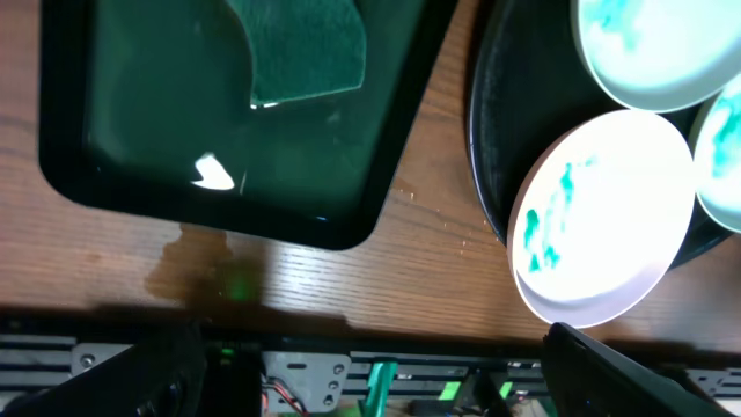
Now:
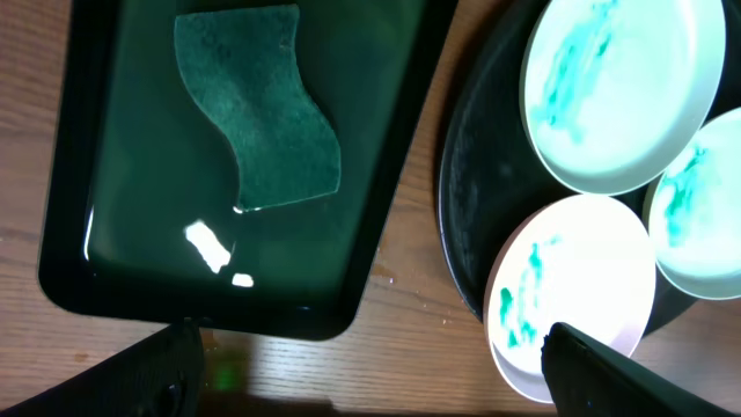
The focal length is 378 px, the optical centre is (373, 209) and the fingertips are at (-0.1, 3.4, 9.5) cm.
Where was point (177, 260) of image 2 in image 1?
[186, 160]
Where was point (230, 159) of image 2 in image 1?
[242, 43]
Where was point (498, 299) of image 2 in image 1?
[523, 221]
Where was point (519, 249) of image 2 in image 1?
[551, 168]
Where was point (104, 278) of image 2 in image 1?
[109, 176]
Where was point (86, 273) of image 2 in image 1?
[89, 166]
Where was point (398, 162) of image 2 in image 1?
[430, 57]
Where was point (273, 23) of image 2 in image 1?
out of view
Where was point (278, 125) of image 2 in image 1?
[296, 1]
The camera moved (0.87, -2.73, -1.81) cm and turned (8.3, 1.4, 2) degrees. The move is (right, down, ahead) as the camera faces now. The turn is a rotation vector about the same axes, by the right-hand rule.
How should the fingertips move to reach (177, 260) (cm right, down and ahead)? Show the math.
Same point in image 1: (186, 160)
Lens distortion: small
Corrected for the turn = (186, 160) rotated by (-8.3, -1.4, -2) degrees = (175, 221)
Shift in y = 221 - 260 = -39 px
Pixels from centre = 221 - 209 = 12 px
Depth = (focal length * move down - pixels from centre * move ahead) / shift = (378 * (-2.73) - 12 * (-1.81)) / (-39) = (-1031.94 - (-21.72)) / (-39) = -1010.22 / (-39) = 25.9 cm
Right of the camera = (x - centre x) * depth / focal length = (177 - 373) * 25.9 / 378 = -13.4 cm
Down from the camera = (y - centre y) * depth / focal length = (260 - 209) * 25.9 / 378 = 3.5 cm
From the fingertips = (right, down, depth) - fingertips = (-13.4, 3.5, 25.9) - (-0.1, 3.4, 9.5) = (-13.3, 0.1, 16.4) cm
Would the fingertips close on that exact spot? no
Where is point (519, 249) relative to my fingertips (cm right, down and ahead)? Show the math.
Same point in image 1: (551, 168)
Lens distortion: small
Corrected for the turn = (551, 168) rotated by (-8.3, -1.4, -2) degrees = (538, 217)
Shift in y = 217 - 249 = -32 px
Pixels from centre = 217 - 209 = 8 px
Depth = (focal length * move down - pixels from centre * move ahead) / shift = (378 * (-2.73) - 8 * (-1.81)) / (-32) = (-1031.94 - (-14.48)) / (-32) = -1017.46 / (-32) = 31.8 cm
Right of the camera = (x - centre x) * depth / focal length = (519 - 373) * 31.8 / 378 = 12.3 cm
Down from the camera = (y - centre y) * depth / focal length = (249 - 209) * 31.8 / 378 = 3.4 cm
From the fingertips = (right, down, depth) - fingertips = (12.3, 3.4, 31.8) - (-0.1, 3.4, 9.5) = (12.4, 0.0, 22.3) cm
Would the fingertips close on that exact spot? no
